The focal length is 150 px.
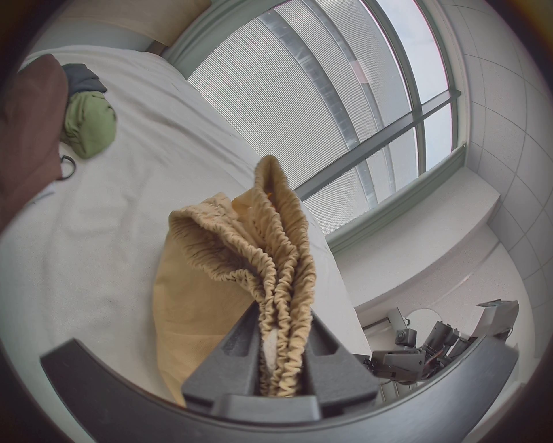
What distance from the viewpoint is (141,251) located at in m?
0.14

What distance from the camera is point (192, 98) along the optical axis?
53.6 cm

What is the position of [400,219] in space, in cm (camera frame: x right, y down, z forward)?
(170.1, -4.2, 167.9)

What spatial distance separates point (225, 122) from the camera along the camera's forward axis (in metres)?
0.76

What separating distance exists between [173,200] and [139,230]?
0.09 metres

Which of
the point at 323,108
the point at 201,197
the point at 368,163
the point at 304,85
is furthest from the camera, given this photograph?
the point at 368,163

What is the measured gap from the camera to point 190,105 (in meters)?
0.47

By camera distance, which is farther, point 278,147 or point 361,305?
point 361,305

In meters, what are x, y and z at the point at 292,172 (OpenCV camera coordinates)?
(0.152, -0.469, 1.364)

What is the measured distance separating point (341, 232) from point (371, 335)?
1.75m

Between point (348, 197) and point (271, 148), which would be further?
point (348, 197)

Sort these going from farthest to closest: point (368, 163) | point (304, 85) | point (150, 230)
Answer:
point (368, 163) → point (304, 85) → point (150, 230)

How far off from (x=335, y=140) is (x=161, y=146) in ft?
4.48

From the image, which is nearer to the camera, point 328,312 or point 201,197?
point 201,197

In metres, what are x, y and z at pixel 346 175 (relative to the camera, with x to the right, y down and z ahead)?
(0.700, -0.460, 1.365)

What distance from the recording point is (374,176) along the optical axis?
140.9 centimetres

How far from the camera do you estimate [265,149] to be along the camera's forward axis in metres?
1.17

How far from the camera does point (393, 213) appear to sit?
163.4cm

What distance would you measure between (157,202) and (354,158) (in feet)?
4.91

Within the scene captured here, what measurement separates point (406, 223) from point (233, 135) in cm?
221.9

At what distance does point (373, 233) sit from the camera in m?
1.83

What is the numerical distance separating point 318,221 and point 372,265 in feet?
3.07

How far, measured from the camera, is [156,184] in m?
0.21
